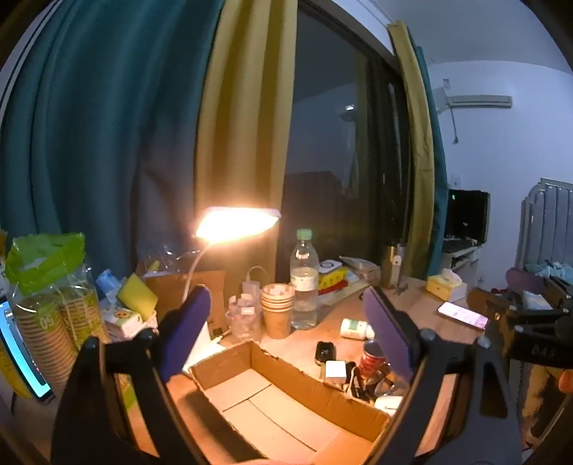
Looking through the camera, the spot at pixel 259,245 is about 0.591 metres away.
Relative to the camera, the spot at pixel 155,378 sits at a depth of 0.050 metres.
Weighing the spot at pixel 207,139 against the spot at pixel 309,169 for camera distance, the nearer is the spot at pixel 207,139.
